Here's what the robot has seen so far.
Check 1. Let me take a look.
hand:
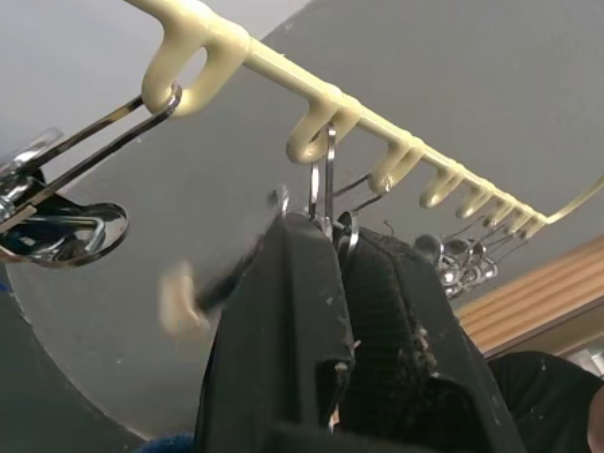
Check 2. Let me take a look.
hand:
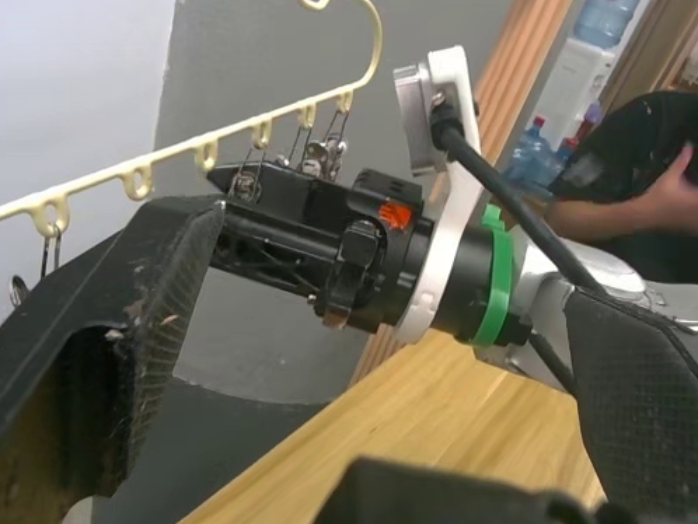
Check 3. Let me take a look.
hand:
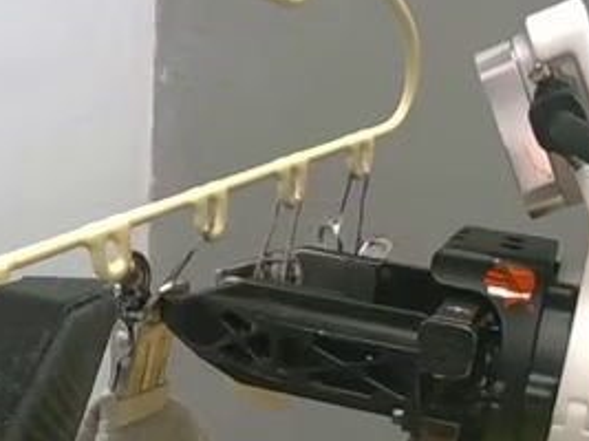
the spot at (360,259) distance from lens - 23 centimeters.
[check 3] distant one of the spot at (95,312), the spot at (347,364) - The spot at (347,364).
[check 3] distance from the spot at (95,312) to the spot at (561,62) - 14 centimeters.
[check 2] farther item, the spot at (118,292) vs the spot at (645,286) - The spot at (645,286).
